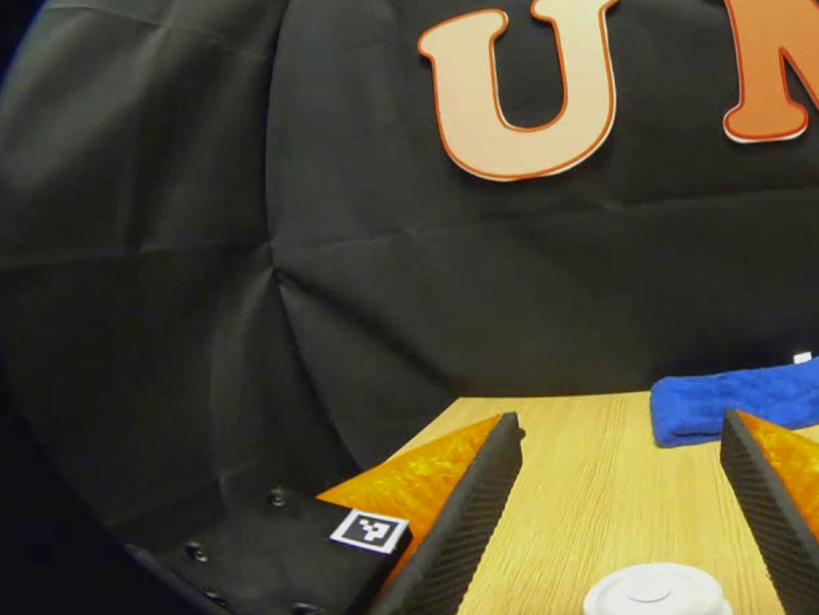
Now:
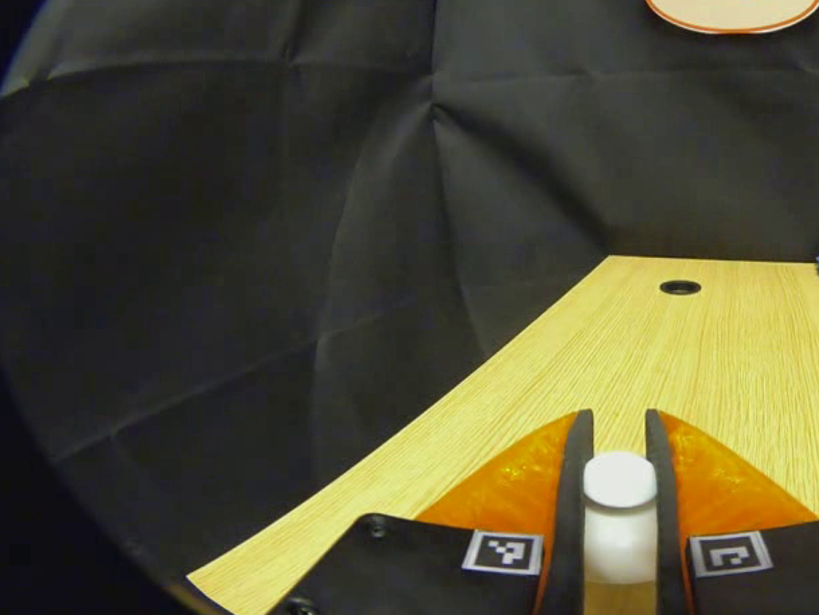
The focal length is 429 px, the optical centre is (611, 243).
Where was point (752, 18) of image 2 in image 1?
[544, 157]
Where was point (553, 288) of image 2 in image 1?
[411, 430]
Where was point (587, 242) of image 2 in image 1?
[434, 387]
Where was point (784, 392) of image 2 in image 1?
[548, 558]
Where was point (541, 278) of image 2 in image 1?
[398, 422]
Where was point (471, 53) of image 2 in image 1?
[302, 214]
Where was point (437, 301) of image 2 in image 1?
[314, 444]
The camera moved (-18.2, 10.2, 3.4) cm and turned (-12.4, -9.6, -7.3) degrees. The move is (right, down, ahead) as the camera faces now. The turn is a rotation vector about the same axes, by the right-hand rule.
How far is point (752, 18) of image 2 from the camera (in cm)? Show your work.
Same point in image 1: (544, 157)
Lens distortion: too large to triangulate
Depth ≈ 53.7 cm
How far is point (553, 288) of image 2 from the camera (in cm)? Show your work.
Same point in image 1: (411, 430)
Lens distortion: too large to triangulate
Depth ≈ 74.4 cm
